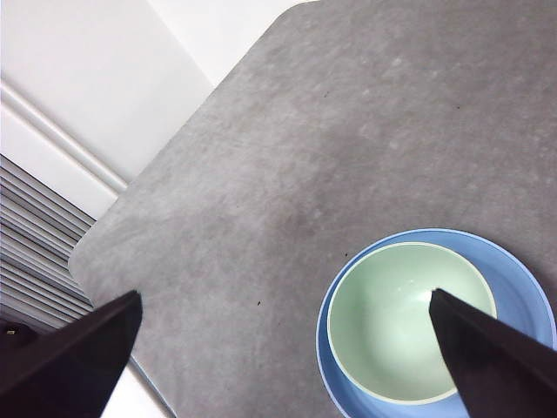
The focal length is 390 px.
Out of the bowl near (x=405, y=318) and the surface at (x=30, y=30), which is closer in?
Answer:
The bowl near (x=405, y=318), by the look of it.
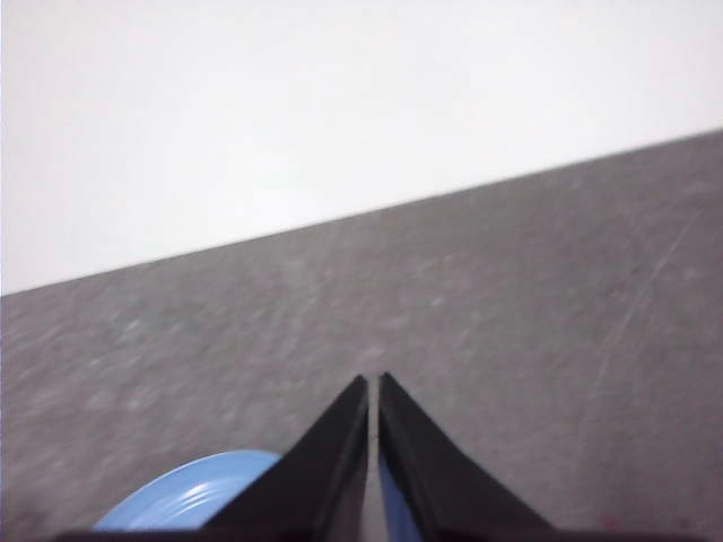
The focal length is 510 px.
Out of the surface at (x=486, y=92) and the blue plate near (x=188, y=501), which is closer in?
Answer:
The blue plate near (x=188, y=501), by the look of it.
